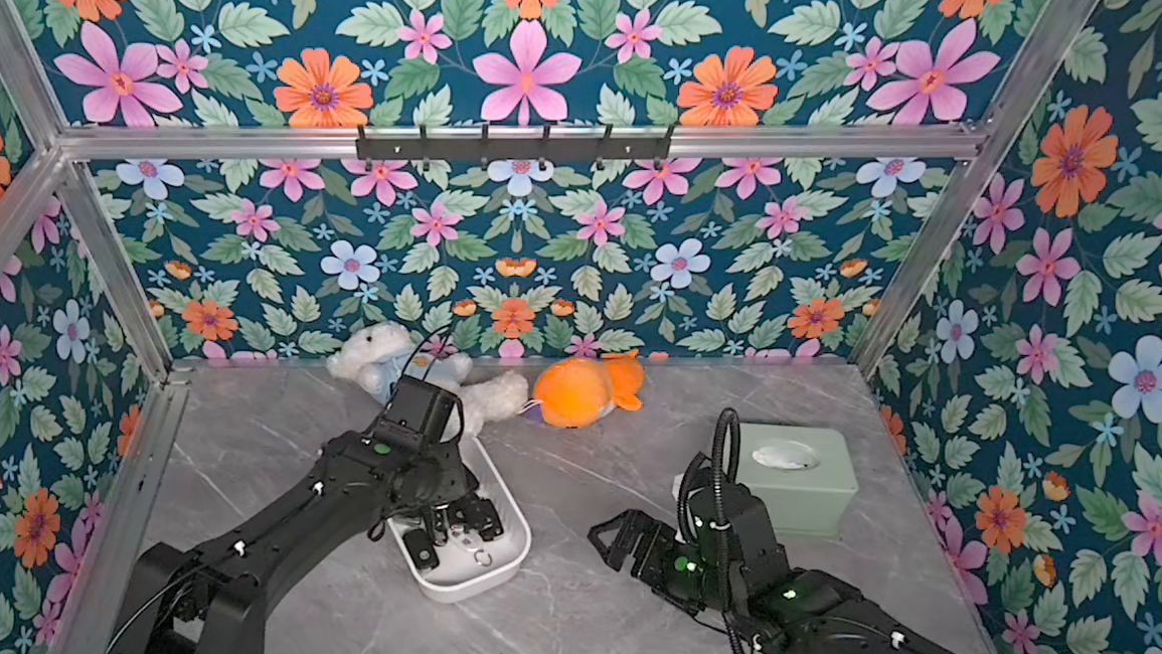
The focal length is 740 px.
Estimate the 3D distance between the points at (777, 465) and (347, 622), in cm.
60.6
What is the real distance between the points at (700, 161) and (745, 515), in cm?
56.3
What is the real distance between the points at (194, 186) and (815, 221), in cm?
87.6
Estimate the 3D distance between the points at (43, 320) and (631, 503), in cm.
83.2
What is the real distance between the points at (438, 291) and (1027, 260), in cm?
77.8
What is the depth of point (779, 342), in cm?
123.7
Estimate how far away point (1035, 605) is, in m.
0.905
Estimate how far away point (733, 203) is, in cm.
103.6
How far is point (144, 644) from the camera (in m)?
0.489
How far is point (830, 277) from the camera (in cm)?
113.7
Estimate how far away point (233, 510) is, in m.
1.048
